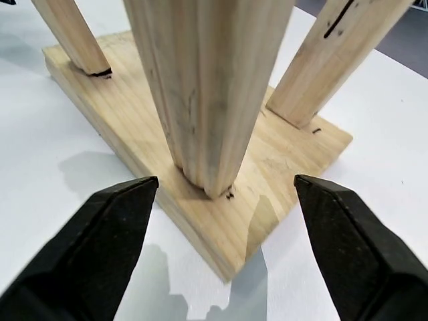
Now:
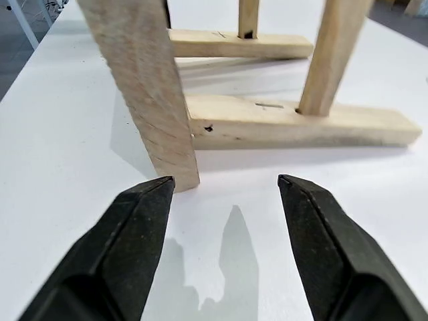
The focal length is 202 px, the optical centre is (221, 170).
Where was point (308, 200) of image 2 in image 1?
on the gripper
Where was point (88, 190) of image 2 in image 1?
out of view
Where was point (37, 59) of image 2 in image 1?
out of view
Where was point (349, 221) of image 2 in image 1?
on the gripper
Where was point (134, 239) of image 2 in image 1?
on the gripper
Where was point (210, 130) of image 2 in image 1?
moved
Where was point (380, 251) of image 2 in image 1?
on the gripper
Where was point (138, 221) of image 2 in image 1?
on the gripper
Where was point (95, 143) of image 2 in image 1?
out of view
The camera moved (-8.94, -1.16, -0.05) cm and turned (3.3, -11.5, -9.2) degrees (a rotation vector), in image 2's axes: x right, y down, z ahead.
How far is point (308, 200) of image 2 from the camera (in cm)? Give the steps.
Match in image 1: it moves with the camera, so can't triangulate
Depth ≈ 7.0 cm
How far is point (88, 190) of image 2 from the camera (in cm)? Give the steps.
Match in image 1: out of view, so can't triangulate
Depth ≈ 14.8 cm
